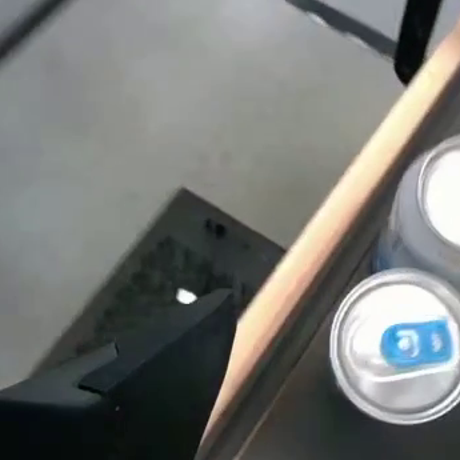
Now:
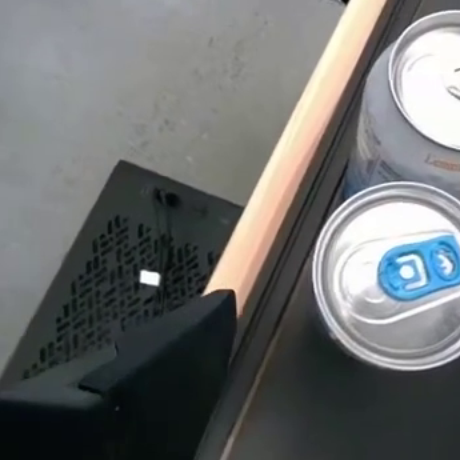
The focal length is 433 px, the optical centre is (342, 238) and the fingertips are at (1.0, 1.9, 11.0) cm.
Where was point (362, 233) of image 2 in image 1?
[375, 307]
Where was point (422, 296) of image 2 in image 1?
[413, 365]
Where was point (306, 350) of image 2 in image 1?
[313, 394]
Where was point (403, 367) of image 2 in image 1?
[393, 420]
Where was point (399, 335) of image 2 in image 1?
[391, 393]
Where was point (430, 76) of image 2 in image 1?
[454, 182]
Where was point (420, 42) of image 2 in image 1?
[452, 156]
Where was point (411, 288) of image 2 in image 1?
[405, 357]
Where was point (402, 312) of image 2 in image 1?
[396, 375]
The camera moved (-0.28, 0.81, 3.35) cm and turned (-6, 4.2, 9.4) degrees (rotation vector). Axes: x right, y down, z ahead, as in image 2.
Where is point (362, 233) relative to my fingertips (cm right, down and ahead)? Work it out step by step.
Same point in image 1: (375, 307)
Lens distortion: small
With the camera's turn undone = (375, 307) rotated by (6, -4.2, -9.4) degrees = (350, 257)
Parallax in y = 257 - 233 = 24 px
Pixels from centre = 257 - 238 = 19 px
Depth = (focal length * move down - pixels from centre * move ahead) / parallax = (433 * 0.81 - 19 * 3.35) / 24 = (350.73 - 63.65) / 24 = 287.08 / 24 = 12.0 cm
Right of the camera = (x - centre x) * depth / focal length = (362 - 342) * 12.0 / 433 = 0.6 cm
Down from the camera = (y - centre y) * depth / focal length = (233 - 238) * 12.0 / 433 = -0.1 cm
Offset = (right, down, depth) - fingertips = (0.6, -0.1, 12.0) - (1.0, 1.9, 11.0) = (-0.4, -2.0, 1.0) cm
Between the fingers? no
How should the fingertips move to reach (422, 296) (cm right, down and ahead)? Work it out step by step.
Same point in image 1: (413, 365)
Lens distortion: small
With the camera's turn undone = (413, 365) rotated by (6, -4.2, -9.4) degrees = (395, 306)
Parallax in x = 395 - 422 = -27 px
Pixels from centre = 395 - 342 = 53 px
Depth = (focal length * move right - pixels from centre * move ahead) / parallax = (433 * (-0.28) - 53 * 3.35) / (-27) = (-121.24 - 177.55) / (-27) = -298.79 / (-27) = 11.1 cm
Right of the camera = (x - centre x) * depth / focal length = (422 - 342) * 11.1 / 433 = 2.1 cm
Down from the camera = (y - centre y) * depth / focal length = (296 - 238) * 11.1 / 433 = 1.5 cm
Offset = (right, down, depth) - fingertips = (2.1, 1.5, 11.1) - (1.0, 1.9, 11.0) = (1.1, -0.4, 0.1) cm
Between the fingers? yes
